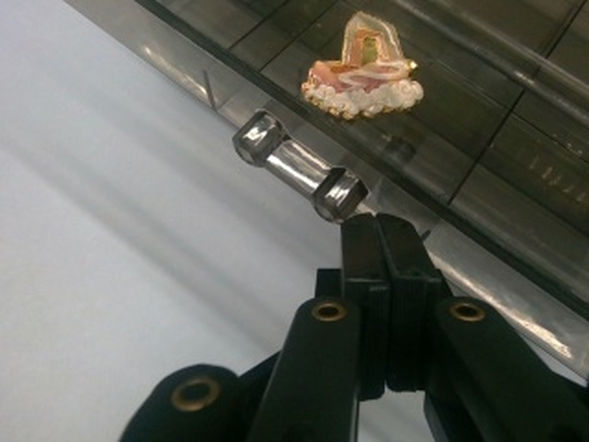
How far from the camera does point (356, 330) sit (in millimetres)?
64

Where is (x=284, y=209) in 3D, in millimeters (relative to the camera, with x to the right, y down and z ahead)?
(-4, -6, 188)

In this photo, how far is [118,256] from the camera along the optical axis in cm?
17.8

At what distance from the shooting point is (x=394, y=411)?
0.524 feet

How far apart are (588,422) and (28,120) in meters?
0.23

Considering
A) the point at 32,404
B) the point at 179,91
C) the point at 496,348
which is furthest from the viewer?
the point at 179,91

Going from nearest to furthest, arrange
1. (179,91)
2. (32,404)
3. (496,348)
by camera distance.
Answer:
1. (496,348)
2. (32,404)
3. (179,91)

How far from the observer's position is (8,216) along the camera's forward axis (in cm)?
18.2

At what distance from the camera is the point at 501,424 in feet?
0.15

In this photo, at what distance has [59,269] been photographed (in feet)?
0.57

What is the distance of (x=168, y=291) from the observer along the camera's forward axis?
0.568 feet

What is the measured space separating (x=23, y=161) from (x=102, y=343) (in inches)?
3.63

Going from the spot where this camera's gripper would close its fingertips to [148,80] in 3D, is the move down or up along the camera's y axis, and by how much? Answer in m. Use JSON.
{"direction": "up", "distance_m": 0.078}

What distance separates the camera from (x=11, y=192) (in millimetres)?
186

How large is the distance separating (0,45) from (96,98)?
58mm

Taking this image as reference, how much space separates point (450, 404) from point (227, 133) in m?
0.17

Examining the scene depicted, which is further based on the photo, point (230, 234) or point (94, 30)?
point (94, 30)

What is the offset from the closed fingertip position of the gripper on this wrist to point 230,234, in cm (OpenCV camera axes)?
(-4.7, 0.0, 7.2)

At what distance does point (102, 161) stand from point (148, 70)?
5.4 cm

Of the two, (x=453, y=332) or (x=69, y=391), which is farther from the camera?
(x=69, y=391)

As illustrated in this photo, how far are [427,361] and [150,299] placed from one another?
131 mm

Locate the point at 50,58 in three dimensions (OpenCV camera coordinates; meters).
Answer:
(-0.122, -0.082, 0.212)

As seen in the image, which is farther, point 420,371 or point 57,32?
point 57,32

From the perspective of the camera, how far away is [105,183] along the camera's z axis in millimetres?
189

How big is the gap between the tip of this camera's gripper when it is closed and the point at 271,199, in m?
0.09

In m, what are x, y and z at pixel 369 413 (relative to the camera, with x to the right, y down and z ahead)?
(0.030, 0.078, 0.159)

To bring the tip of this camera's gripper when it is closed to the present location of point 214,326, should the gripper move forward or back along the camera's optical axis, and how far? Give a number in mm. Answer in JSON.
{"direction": "forward", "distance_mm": 58}
